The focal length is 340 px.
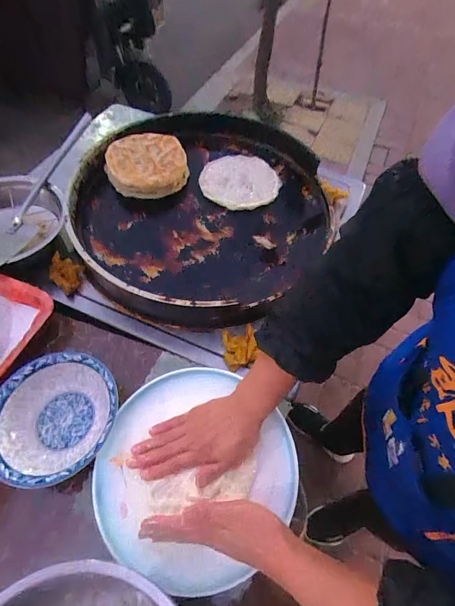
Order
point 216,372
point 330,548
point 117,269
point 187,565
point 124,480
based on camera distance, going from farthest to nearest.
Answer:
point 330,548 > point 117,269 > point 216,372 > point 124,480 > point 187,565

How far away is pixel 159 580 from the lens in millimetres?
374

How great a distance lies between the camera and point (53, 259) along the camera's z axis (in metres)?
0.640

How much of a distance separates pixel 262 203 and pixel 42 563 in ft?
2.289

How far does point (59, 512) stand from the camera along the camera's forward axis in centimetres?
43.3

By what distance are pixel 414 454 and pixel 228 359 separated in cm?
29.7

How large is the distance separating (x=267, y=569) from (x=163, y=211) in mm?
636

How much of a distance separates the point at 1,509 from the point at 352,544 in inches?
38.40

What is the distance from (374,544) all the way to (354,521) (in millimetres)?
72

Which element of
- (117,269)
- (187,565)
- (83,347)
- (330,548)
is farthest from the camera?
(330,548)

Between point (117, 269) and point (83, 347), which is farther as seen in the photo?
point (117, 269)

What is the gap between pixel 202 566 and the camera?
0.382 metres

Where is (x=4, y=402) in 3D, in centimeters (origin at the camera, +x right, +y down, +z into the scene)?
(-31.4, 14.1, 47.4)

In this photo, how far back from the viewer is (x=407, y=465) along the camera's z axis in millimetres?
453

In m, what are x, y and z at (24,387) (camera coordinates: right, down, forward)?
(-0.297, 0.123, 0.493)

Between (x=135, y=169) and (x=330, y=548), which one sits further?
(x=330, y=548)

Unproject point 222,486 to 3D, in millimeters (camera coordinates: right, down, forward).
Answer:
(-6, 231, 423)

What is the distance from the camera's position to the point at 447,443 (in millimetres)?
372

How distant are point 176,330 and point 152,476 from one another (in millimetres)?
251

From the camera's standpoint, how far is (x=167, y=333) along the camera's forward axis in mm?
610

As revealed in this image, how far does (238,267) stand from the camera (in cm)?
65.1

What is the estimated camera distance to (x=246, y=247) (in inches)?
26.81

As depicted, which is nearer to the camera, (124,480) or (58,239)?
(124,480)
